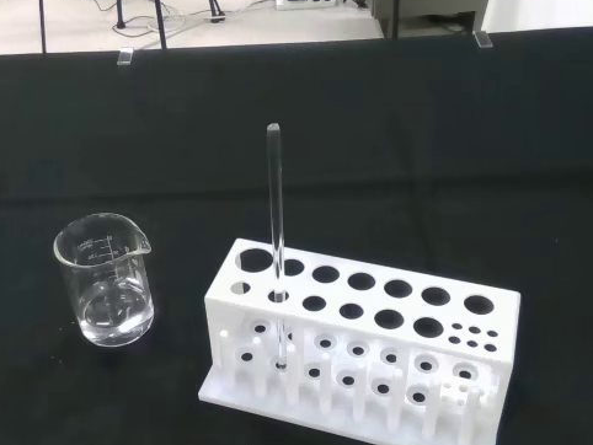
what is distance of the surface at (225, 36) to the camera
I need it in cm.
Approximately 268.3 cm.
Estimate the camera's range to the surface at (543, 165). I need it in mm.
Roughly 833 mm.
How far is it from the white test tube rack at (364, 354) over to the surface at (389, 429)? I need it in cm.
Straight line: 6.0 cm.
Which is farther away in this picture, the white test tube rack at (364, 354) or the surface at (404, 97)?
The surface at (404, 97).
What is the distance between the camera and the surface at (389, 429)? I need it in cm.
That's 57.0 cm.
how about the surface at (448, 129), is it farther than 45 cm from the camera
yes
